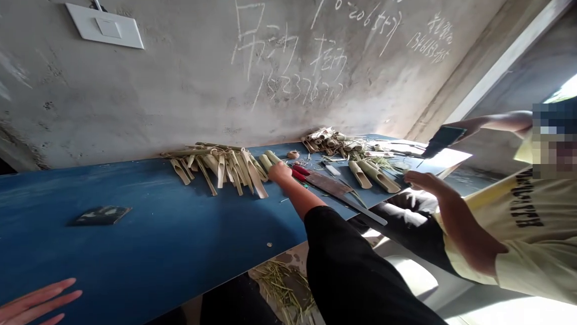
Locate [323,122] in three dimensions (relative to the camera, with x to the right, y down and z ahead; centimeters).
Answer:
(21.4, -33.2, 104.2)

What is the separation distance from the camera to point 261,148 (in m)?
0.803

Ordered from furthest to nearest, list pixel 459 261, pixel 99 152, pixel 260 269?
pixel 260 269 → pixel 459 261 → pixel 99 152

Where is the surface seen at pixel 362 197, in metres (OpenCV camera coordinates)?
(0.219, 0.140, 0.491)

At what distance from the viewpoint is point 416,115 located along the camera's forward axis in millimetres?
1750

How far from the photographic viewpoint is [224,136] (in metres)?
0.702

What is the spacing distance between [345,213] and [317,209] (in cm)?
17.4

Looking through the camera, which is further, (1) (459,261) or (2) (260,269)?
(2) (260,269)

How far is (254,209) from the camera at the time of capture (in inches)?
14.39

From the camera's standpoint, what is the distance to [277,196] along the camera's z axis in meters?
0.426

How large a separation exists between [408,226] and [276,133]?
0.835m

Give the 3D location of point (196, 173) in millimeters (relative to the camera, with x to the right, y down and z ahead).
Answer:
(-300, 48, 476)

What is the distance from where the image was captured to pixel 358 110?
3.843 ft

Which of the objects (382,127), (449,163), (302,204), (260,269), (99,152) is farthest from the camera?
(382,127)

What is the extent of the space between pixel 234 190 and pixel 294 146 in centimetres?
55.6

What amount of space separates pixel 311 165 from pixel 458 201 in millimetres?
451

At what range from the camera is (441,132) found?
0.596 metres

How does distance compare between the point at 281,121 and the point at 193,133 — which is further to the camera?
the point at 281,121

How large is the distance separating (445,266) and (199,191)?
3.319ft

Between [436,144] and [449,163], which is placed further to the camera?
[449,163]

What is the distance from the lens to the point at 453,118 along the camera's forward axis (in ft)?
5.264

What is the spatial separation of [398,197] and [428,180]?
63.4 centimetres

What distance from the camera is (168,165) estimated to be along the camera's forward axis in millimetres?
511
